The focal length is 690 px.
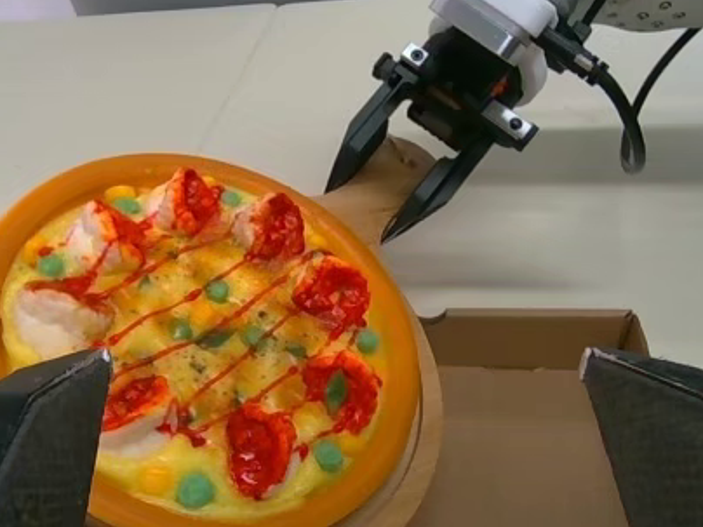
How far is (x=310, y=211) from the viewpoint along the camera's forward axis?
0.288 m

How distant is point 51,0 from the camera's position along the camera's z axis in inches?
34.52

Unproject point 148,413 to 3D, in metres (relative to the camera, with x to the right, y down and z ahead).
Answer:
(-0.062, 0.046, 0.205)

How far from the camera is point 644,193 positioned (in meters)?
0.447

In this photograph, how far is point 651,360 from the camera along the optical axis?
9.2 cm

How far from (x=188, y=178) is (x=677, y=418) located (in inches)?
8.59

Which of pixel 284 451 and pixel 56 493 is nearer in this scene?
pixel 56 493

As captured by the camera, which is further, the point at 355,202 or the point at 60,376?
the point at 355,202

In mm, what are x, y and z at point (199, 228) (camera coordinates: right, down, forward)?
(-59, -13, 263)

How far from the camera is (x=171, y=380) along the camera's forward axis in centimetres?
21.6

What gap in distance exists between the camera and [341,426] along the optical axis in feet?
0.732

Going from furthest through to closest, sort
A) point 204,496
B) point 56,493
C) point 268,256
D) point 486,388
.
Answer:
point 486,388, point 268,256, point 204,496, point 56,493

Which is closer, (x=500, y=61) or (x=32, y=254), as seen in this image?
(x=32, y=254)

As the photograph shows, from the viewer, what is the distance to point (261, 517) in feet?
0.658

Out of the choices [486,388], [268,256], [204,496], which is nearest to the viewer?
[204,496]

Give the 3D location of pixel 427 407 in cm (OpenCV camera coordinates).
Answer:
(2.8, 5.5, 26.2)

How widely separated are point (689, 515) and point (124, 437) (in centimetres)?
16.3

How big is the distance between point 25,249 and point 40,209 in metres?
0.019

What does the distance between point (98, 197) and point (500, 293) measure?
226mm

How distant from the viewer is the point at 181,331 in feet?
0.760

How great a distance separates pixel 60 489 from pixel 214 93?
57.3 centimetres

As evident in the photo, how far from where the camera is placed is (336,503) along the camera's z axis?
0.683ft
